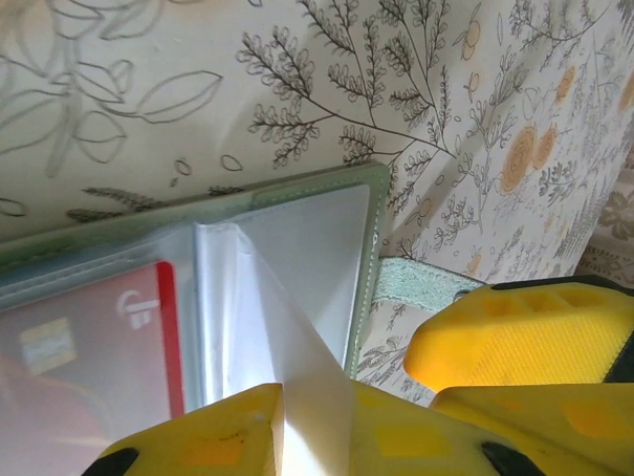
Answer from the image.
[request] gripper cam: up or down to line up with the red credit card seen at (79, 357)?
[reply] Up
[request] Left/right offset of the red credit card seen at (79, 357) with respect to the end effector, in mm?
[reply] Left by 48 millimeters
